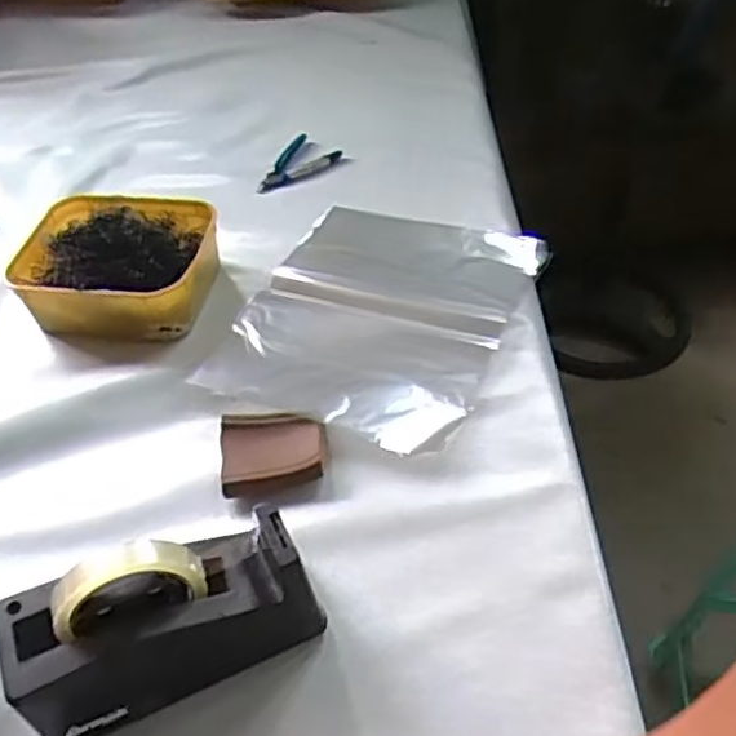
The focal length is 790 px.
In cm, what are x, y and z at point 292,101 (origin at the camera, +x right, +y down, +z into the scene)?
(-11.2, -39.3, 117.1)

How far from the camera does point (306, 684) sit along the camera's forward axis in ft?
1.802

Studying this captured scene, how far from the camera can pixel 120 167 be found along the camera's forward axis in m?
1.048

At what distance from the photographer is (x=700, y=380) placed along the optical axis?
6.353ft

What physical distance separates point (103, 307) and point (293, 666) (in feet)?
1.329

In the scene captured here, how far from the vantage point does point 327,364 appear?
0.748 meters

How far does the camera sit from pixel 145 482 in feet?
2.253

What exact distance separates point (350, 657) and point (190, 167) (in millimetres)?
730

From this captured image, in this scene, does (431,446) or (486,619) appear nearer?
(486,619)

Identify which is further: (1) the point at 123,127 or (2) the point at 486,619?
(1) the point at 123,127

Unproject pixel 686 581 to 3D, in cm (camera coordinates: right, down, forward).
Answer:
(63.1, 42.5, 157.4)

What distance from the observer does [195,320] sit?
79.8 cm

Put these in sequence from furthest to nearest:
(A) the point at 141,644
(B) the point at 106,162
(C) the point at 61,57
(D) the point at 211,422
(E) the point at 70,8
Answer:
1. (E) the point at 70,8
2. (C) the point at 61,57
3. (B) the point at 106,162
4. (D) the point at 211,422
5. (A) the point at 141,644

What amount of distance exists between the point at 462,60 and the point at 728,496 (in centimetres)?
115.3

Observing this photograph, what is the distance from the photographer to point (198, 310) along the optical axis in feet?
2.628

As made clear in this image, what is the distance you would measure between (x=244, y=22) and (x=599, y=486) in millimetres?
1189

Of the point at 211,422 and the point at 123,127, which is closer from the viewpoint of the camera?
the point at 211,422

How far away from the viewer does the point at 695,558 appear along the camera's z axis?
170.8 centimetres

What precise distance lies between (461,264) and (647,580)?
101.4cm

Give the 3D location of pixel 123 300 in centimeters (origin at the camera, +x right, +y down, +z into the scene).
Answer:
(-23.8, -6.6, 76.0)

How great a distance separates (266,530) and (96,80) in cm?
98.5

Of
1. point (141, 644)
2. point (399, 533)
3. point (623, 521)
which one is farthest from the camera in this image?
point (623, 521)

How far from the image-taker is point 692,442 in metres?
1.808
